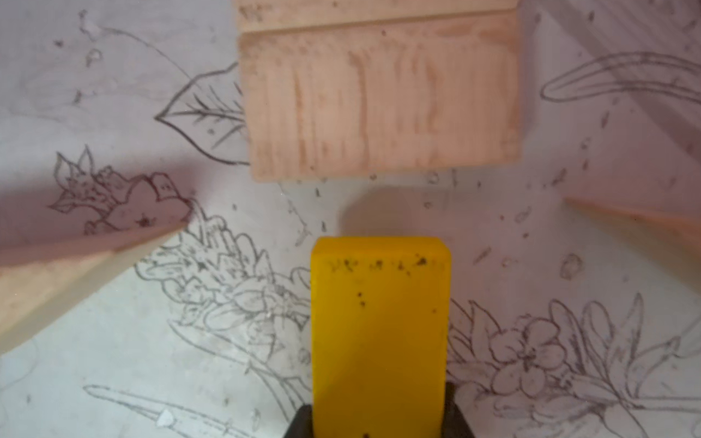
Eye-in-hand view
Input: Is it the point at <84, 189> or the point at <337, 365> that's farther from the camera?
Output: the point at <84, 189>
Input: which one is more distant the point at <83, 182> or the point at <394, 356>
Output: the point at <83, 182>
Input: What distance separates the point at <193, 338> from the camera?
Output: 10.7 cm
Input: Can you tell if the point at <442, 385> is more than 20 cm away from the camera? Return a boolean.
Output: false
